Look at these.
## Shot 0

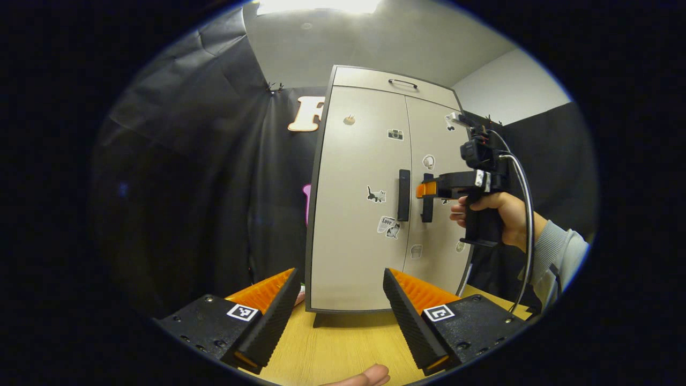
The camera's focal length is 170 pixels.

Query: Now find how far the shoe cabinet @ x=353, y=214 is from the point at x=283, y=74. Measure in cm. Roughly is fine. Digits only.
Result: 175
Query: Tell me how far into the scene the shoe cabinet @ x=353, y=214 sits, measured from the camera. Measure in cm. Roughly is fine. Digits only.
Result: 42
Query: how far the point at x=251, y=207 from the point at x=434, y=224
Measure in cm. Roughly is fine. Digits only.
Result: 84
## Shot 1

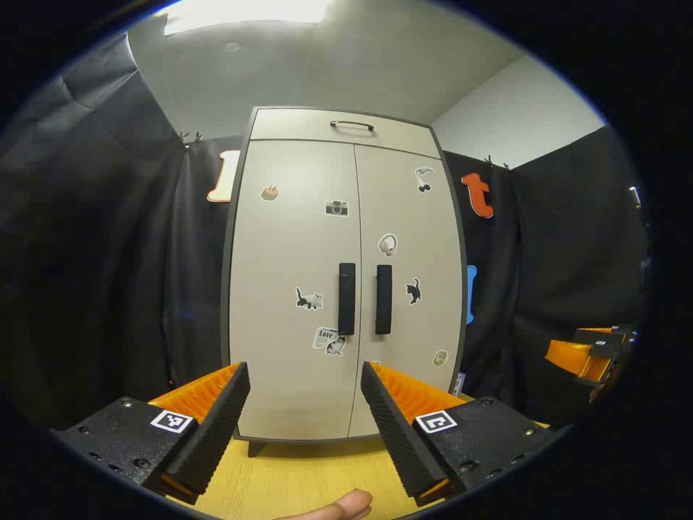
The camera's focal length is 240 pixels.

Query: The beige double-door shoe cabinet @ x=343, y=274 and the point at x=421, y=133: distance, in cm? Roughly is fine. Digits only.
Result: 55
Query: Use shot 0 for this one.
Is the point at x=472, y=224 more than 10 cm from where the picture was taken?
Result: yes
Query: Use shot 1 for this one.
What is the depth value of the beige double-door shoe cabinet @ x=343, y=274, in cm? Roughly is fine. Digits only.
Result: 40
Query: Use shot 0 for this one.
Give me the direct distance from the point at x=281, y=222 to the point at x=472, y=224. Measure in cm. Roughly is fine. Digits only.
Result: 81
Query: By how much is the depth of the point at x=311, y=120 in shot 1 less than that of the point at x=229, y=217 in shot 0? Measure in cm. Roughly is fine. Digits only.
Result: 16
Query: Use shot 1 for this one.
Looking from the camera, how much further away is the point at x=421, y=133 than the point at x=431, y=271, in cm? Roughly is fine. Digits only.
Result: 9
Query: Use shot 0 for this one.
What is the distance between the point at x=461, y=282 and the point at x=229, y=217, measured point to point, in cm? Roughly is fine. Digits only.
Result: 98
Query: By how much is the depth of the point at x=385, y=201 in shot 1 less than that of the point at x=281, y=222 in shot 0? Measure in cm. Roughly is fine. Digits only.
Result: 35
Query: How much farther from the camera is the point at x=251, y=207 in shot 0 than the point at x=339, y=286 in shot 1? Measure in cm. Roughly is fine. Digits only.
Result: 43
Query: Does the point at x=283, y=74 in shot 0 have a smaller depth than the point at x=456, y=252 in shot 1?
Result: no
